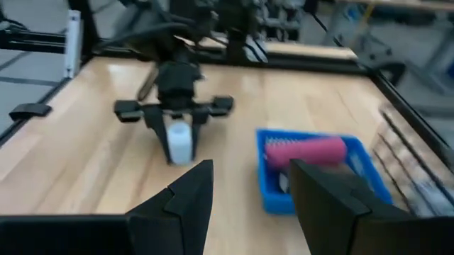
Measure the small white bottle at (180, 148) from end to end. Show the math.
Real size ~ 6.6 cm
Opposite edges: (177, 121), (182, 164)
Apparent size = sqrt((182 - 177)**2 + (164 - 121)**2) = 43 px
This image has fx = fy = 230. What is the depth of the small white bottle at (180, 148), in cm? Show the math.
Distance = focal length * real size / apparent size = 230 * 6.6 / 43 = 35.3 cm
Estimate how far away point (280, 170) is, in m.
0.298
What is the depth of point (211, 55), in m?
0.594
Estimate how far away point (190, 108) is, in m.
0.362
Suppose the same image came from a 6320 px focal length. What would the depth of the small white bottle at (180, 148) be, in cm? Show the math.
Distance = focal length * real size / apparent size = 6320 * 6.6 / 43 = 970.0 cm
